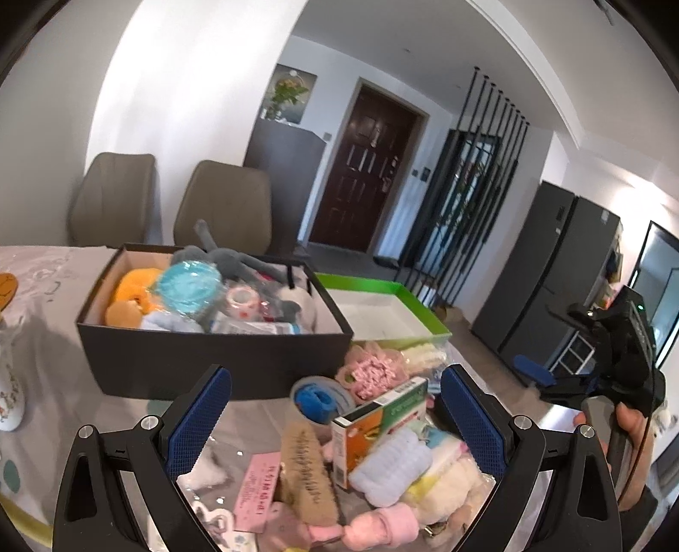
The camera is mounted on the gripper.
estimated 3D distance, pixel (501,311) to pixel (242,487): 2.57 m
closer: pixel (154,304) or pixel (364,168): pixel (154,304)
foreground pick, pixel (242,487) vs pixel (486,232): pixel (242,487)
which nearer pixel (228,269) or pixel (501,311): pixel (228,269)
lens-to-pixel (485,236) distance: 2.40 m
